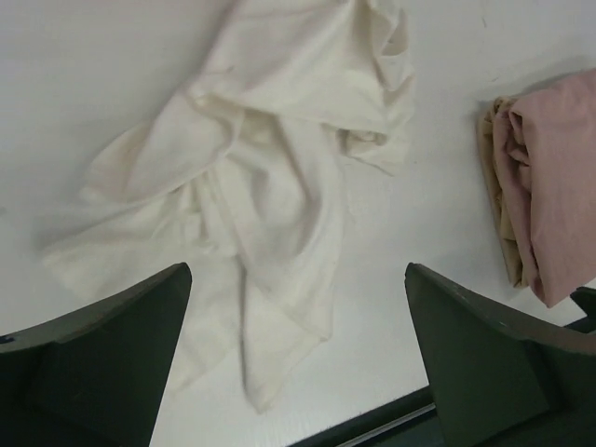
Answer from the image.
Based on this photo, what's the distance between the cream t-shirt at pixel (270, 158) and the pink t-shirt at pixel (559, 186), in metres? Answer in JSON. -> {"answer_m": 0.331}
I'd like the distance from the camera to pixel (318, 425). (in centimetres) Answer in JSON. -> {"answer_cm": 37.0}
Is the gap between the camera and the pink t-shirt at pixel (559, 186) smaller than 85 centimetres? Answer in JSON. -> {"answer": true}
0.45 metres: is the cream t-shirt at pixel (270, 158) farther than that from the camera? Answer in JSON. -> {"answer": false}
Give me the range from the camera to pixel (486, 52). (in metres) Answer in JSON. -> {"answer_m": 0.434}
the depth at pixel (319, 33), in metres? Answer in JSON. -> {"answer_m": 0.357}
